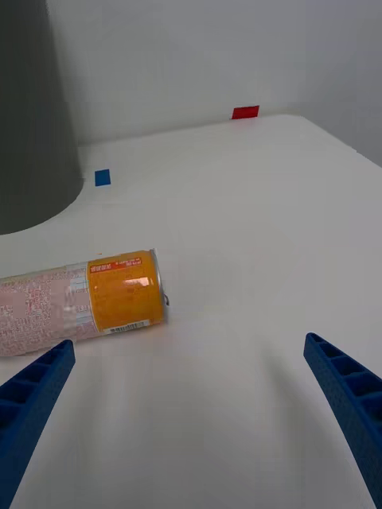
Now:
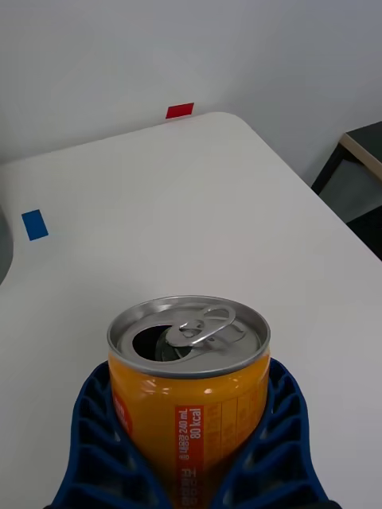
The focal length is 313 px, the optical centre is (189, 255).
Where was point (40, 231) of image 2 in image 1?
[105, 181]
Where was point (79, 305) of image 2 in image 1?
[120, 228]
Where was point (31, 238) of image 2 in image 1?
[96, 185]
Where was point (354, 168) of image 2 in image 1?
out of view
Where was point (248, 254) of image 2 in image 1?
[293, 207]
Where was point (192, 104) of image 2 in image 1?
[257, 106]
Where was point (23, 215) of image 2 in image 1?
[96, 171]
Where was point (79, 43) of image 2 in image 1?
[158, 44]
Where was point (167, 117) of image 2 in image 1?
[233, 117]
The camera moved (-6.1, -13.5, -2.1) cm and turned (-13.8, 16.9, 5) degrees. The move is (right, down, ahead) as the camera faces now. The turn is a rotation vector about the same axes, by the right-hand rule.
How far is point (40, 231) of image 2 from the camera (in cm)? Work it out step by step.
Match in image 1: (105, 181)
Lens distortion: small
Corrected for the turn = (105, 181) rotated by (13.8, -16.9, -5) degrees = (-34, 90)
Shift in y = 90 - 231 = -141 px
Pixels from centre = 90 - 255 = -165 px
Depth = (focal length * move down - pixels from centre * move ahead) / shift = (313 * (-13.5) - (-165) * (-2.1)) / (-141) = (-4225.5 - 346.5) / (-141) = -4572 / (-141) = 32.4 cm
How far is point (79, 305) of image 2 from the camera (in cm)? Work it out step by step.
Match in image 1: (120, 228)
Lens distortion: small
Corrected for the turn = (120, 228) rotated by (13.8, -16.9, -5) degrees = (-1, 152)
Shift in y = 152 - 305 = -153 px
Pixels from centre = 152 - 255 = -103 px
Depth = (focal length * move down - pixels from centre * move ahead) / shift = (313 * (-13.5) - (-103) * (-2.1)) / (-153) = (-4225.5 - 216.3) / (-153) = -4441.8 / (-153) = 29.0 cm
